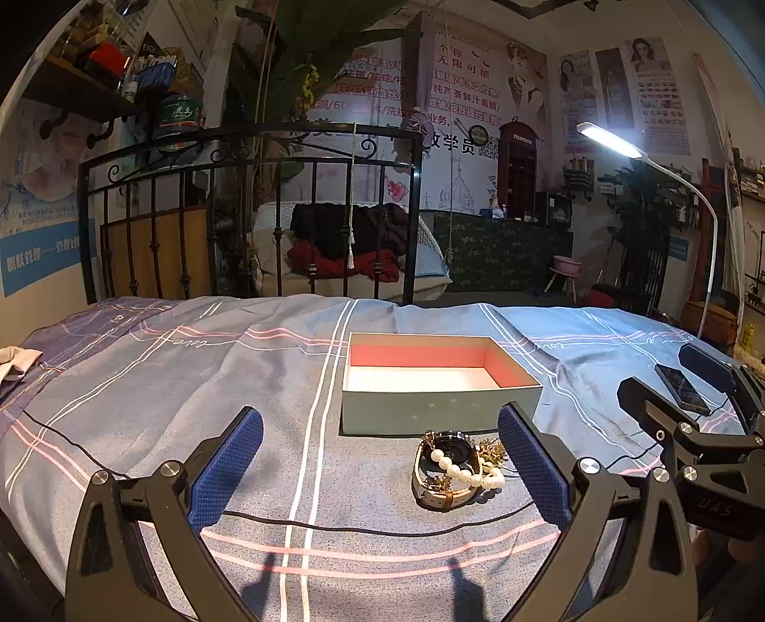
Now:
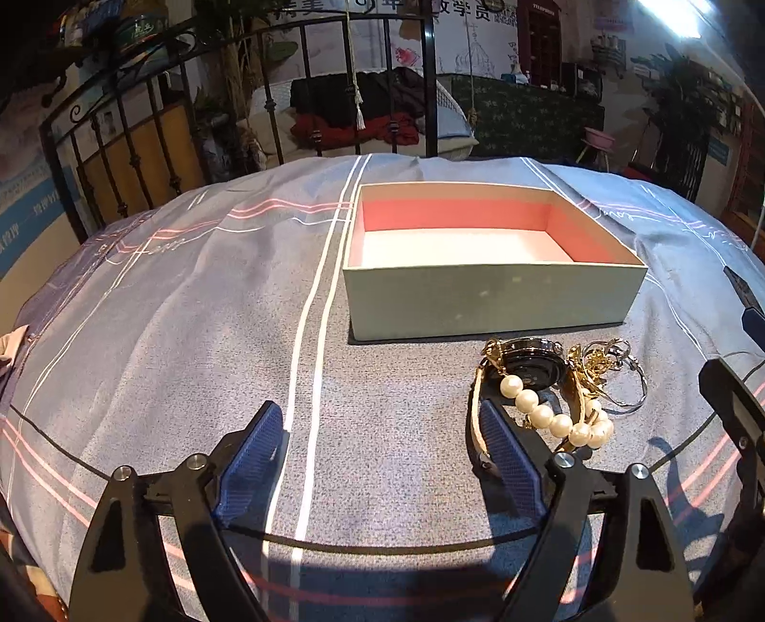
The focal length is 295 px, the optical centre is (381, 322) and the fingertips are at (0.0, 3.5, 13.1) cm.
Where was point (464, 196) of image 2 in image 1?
[421, 345]
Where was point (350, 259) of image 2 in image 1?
[340, 384]
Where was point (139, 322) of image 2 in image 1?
[177, 396]
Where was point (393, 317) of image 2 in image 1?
[368, 421]
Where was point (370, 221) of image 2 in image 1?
[355, 359]
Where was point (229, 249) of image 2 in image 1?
[249, 361]
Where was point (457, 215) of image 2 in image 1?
[417, 358]
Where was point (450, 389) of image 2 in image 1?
[399, 461]
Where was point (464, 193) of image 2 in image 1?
[421, 342]
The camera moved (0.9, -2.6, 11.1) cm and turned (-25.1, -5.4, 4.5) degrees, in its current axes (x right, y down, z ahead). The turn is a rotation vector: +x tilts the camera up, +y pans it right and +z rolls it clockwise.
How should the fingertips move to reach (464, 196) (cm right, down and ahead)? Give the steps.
In image 1: (421, 345)
Lens distortion: too large to triangulate
Depth ~ 25.2 cm
Right of the camera ~ 7.8 cm
Down from the camera ~ -11.8 cm
Offset = (right, down, depth) - fingertips = (7.8, -11.8, 25.2) - (0.0, 3.5, 13.1) = (7.8, -15.3, 12.1) cm
Between the fingers? no
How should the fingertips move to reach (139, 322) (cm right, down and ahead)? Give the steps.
In image 1: (177, 396)
Lens distortion: too large to triangulate
Depth ~ 19.4 cm
Right of the camera ~ -21.3 cm
Down from the camera ~ 0.0 cm
Offset = (right, down, depth) - fingertips = (-21.3, 0.0, 19.4) - (0.0, 3.5, 13.1) = (-21.3, -3.5, 6.3) cm
Between the fingers? no
